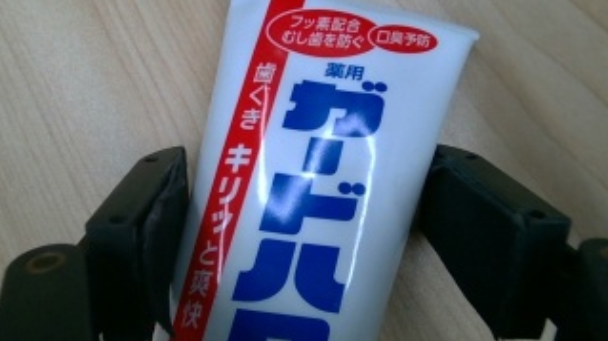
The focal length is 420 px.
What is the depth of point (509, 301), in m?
0.067
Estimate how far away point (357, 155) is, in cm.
7.9
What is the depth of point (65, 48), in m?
0.111
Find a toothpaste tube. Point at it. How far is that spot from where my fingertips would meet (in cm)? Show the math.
Where the fingertips would meet: pixel (304, 176), depth: about 11.2 cm
Toothpaste tube: pixel (342, 65), depth: about 9.5 cm
Forward = object depth - fingertip depth = 9.5 - 11.2 = -1.7 cm
Right of the fingertips: about 0.7 cm
Down from the fingertips: about -2.7 cm
Straight-line distance = sqrt(forward^2 + right^2 + down^2) = sqrt((-1.7)^2 + 0.7^2 + (-2.7)^2) = 3.3 cm
